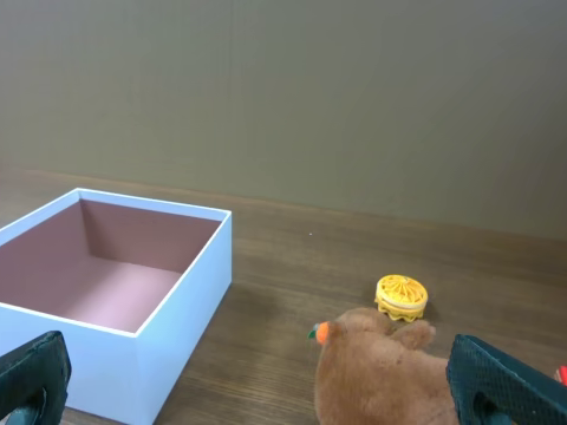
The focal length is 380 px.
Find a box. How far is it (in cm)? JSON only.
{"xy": [104, 269], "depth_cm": 45.2}
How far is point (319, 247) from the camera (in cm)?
52.0
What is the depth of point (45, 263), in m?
0.40
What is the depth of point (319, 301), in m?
0.41
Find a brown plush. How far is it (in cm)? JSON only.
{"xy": [382, 385], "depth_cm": 23.0}
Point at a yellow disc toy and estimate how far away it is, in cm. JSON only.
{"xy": [401, 300], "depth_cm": 38.6}
